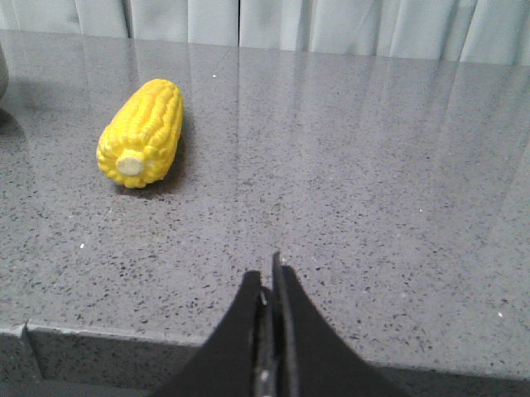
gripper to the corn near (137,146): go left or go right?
Left, no doubt.
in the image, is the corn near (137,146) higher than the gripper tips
Yes.
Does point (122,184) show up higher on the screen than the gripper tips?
Yes.
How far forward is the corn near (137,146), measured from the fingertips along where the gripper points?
It's 0.161 meters.
